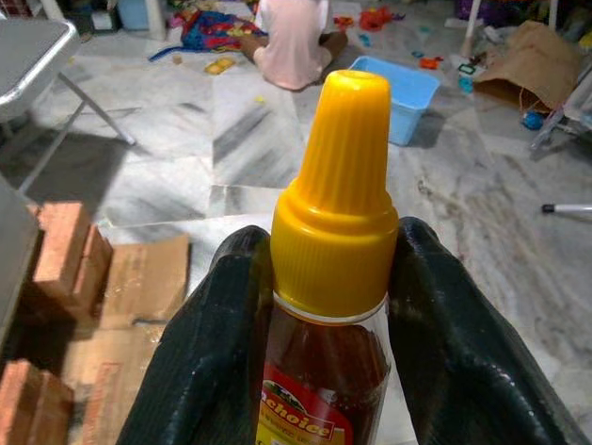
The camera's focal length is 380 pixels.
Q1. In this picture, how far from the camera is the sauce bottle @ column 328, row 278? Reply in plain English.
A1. Depth: 7.4 centimeters.

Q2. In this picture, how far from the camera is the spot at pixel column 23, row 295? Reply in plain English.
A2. Depth: 74.8 centimeters.

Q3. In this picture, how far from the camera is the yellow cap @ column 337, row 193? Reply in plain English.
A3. Depth: 6.9 centimeters.

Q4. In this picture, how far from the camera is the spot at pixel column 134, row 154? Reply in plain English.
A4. Depth: 120.1 centimeters.

